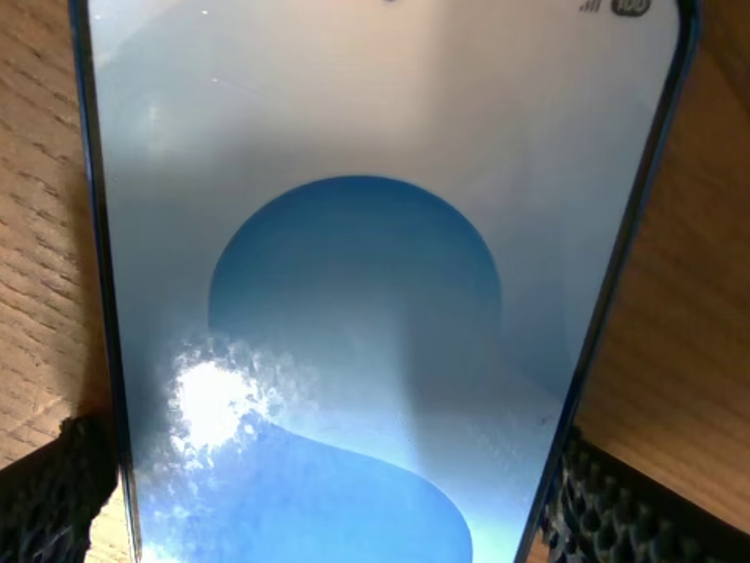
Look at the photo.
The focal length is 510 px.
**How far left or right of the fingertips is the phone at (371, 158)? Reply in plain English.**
The horizontal offset in the image from the tool tip to the phone is 0.008 metres right.

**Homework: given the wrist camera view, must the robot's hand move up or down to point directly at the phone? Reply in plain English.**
Judging by the wrist camera, the tool tip reaches alignment with the phone by moving up.

